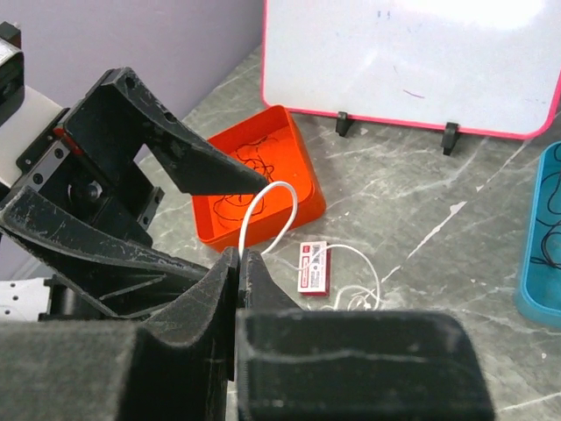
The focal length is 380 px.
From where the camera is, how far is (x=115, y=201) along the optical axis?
0.774 feet

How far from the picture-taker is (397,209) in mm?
512

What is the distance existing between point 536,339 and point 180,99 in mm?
676

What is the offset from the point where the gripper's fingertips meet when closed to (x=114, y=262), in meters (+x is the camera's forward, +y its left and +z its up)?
(0.044, 0.072, -0.009)

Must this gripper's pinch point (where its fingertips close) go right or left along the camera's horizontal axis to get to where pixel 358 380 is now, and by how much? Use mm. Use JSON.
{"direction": "right", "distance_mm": 21}

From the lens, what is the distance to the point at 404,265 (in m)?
0.479

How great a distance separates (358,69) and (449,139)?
160 millimetres

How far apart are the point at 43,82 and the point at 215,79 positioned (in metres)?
0.317

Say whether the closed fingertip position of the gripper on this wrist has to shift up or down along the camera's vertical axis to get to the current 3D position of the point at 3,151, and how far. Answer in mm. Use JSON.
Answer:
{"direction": "up", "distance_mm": 49}

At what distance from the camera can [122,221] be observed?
0.241 m

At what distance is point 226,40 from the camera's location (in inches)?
28.99

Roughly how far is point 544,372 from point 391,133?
0.338m

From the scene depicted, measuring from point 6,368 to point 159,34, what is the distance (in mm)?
721

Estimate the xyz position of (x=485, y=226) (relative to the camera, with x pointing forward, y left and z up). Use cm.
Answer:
(46.2, -24.1, -1.9)

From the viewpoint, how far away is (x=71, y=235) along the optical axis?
185 millimetres

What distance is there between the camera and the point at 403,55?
1.651 feet

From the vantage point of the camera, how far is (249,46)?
0.777 metres

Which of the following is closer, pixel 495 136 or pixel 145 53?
pixel 495 136

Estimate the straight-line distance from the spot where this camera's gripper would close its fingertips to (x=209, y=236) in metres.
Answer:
0.449

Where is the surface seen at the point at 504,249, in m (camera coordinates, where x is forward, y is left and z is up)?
(0.445, -0.254, -0.044)

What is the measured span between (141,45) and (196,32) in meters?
0.107

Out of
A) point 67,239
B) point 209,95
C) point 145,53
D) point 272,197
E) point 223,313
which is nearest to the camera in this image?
point 223,313

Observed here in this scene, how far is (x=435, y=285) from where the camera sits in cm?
45.6

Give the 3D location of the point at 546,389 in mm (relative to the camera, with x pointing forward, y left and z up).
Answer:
(381, -257, -174)

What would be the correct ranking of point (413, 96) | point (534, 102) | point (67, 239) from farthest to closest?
point (413, 96) > point (534, 102) > point (67, 239)

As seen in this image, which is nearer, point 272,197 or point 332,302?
point 332,302

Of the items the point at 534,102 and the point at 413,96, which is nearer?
the point at 534,102
